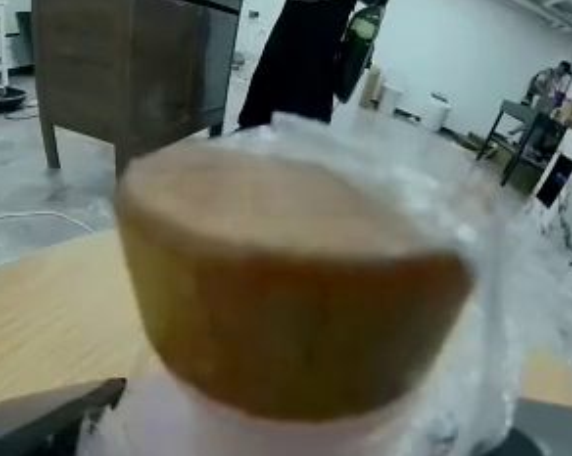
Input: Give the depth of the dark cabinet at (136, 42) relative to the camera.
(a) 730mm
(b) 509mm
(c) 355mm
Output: a
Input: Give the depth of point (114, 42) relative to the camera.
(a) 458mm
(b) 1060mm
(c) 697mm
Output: c
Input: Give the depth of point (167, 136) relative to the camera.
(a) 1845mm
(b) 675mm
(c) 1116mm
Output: c
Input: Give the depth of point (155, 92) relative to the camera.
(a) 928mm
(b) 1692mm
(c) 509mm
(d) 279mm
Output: a
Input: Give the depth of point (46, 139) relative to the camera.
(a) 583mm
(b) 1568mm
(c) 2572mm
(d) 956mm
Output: d
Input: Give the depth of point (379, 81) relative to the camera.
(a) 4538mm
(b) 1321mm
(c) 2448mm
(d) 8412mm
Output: a
